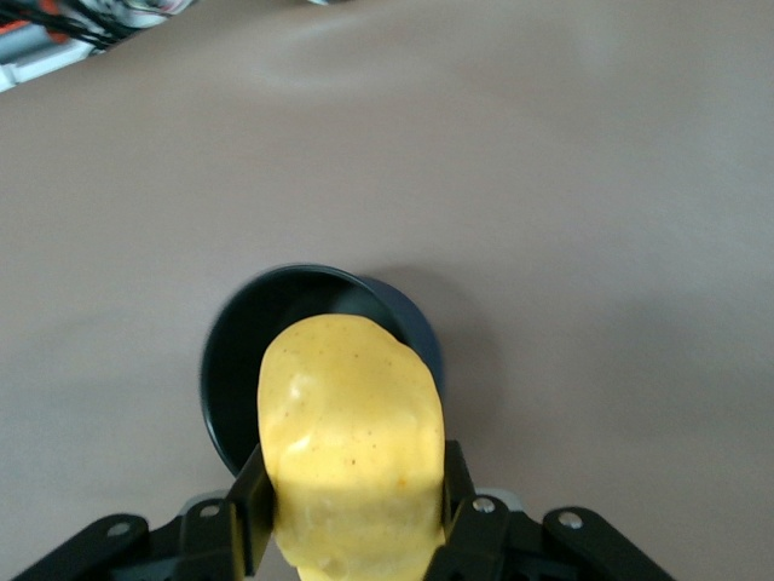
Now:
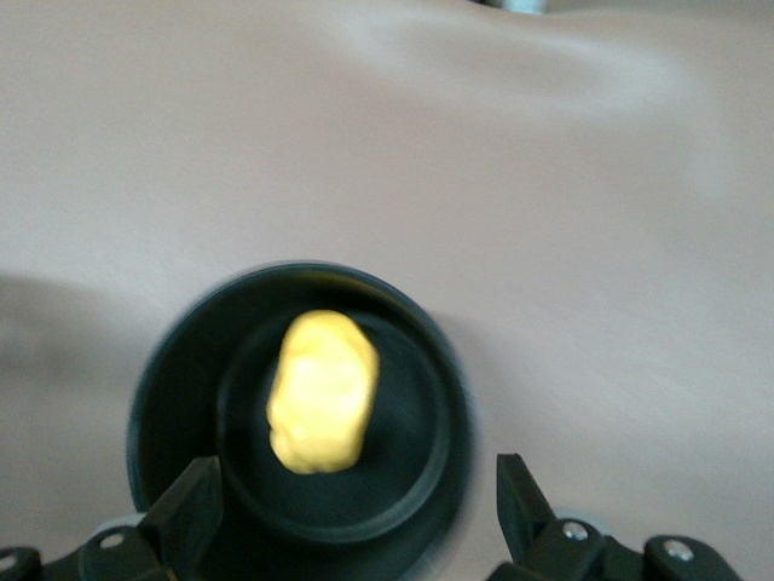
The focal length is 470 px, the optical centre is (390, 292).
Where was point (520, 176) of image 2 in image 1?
[425, 129]
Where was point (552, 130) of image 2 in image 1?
[438, 78]
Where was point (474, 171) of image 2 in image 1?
[388, 141]
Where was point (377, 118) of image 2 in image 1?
[302, 131]
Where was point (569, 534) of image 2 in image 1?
on the gripper
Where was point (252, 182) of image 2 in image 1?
[233, 220]
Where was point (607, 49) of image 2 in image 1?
out of view
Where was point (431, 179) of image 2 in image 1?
[357, 163]
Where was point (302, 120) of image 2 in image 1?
[250, 158]
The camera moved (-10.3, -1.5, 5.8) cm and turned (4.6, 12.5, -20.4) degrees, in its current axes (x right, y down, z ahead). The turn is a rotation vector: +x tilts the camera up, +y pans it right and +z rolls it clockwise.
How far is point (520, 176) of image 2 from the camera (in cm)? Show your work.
Same point in image 1: (425, 129)
Lens distortion: small
With the camera's turn undone = (425, 129) rotated by (-4.6, -12.5, 20.4) degrees = (371, 174)
Disparity in x = 371 − 520 = -149 px
Pixels from centre = 371 − 390 = -19 px
Depth = (focal length × move right − pixels from centre × move ahead) / disparity = (470 × (-10.3) − (-19) × 5.8) / (-149) = (-4841 − (-110.2)) / (-149) = -4730.8 / (-149) = 31.8 cm
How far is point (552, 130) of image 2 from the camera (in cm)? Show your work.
Same point in image 1: (438, 78)
Lens distortion: small
With the camera's turn undone = (438, 78) rotated by (-4.6, -12.5, 20.4) degrees = (399, 135)
Disparity in x = 399 − 552 = -153 px
Pixels from centre = 399 − 390 = 9 px
Depth = (focal length × move right − pixels from centre × move ahead) / disparity = (470 × (-10.3) − 9 × 5.8) / (-153) = (-4841 − 52.2) / (-153) = -4893.2 / (-153) = 32.0 cm
